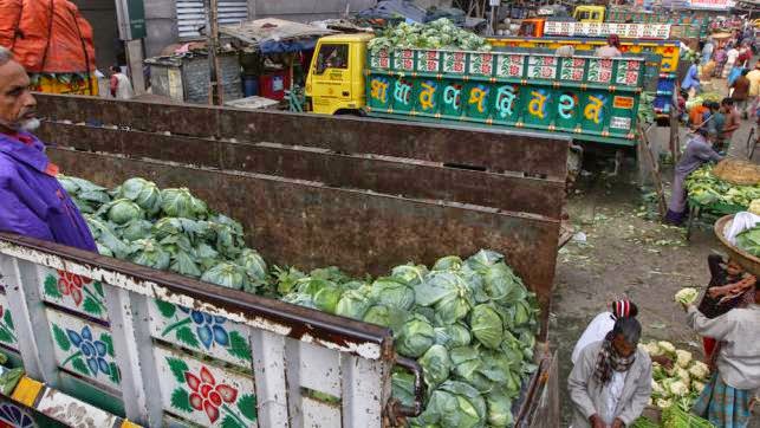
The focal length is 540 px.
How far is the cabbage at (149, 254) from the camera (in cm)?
386.1
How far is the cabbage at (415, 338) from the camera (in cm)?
286.9
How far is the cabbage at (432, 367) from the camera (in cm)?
275.0
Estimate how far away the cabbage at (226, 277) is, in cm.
394.3
